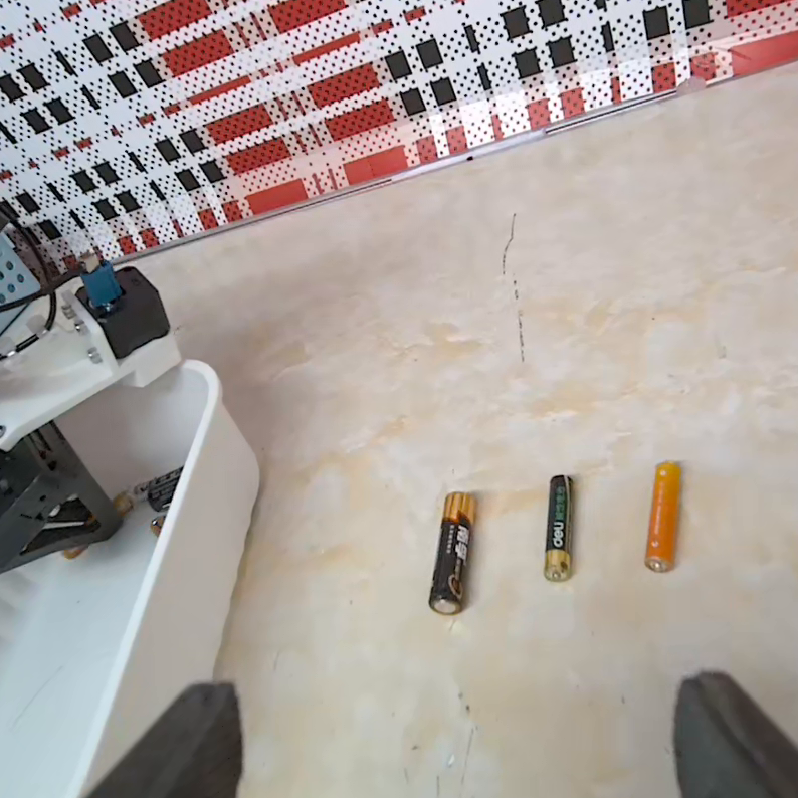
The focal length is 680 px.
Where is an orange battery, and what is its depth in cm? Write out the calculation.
Location: (666, 492)
Edges: (659, 571), (669, 463)
Span in the image = √((669 − 659)² + (571 − 463)²) = 108 px
Actual span ≈ 4.3 cm
Depth = focal length × actual span ÷ span in the image = 680 × 4.3 ÷ 108 = 27.1 cm
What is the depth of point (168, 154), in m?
0.680
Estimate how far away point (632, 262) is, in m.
0.397
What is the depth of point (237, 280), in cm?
57.2
